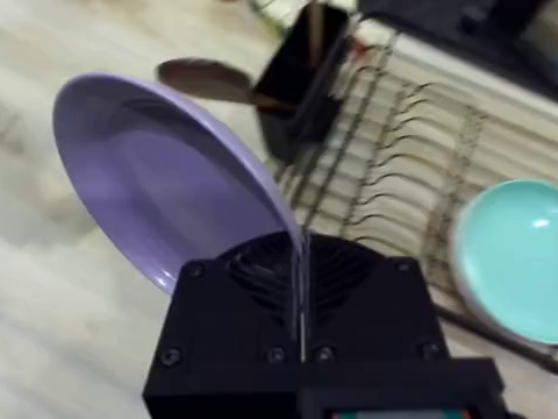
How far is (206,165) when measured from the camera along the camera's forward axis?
22.6 centimetres

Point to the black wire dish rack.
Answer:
(465, 151)

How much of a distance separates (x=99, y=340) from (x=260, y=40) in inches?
17.09

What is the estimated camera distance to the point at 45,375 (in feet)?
1.462

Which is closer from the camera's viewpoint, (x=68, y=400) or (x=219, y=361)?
(x=219, y=361)

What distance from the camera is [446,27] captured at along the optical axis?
66.85 inches

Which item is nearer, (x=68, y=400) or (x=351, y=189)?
(x=68, y=400)

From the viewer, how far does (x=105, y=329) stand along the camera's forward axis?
0.462 m

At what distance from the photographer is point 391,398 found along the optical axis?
0.105 meters

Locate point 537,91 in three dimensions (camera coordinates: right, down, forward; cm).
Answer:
(36.5, -16.7, 58.3)

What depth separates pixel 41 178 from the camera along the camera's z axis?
0.517 m

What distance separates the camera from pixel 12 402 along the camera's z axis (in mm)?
437

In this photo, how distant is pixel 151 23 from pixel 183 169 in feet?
1.505

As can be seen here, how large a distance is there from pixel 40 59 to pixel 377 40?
0.454 meters

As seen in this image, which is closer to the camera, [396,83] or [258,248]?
[258,248]

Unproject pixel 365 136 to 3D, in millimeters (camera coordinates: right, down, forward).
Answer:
(113, -95, 549)

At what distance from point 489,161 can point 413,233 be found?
151mm

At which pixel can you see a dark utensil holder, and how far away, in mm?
(297, 80), 473 mm

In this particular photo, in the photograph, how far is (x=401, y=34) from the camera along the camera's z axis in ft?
1.993

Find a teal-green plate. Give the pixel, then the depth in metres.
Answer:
(544,261), 0.455 metres
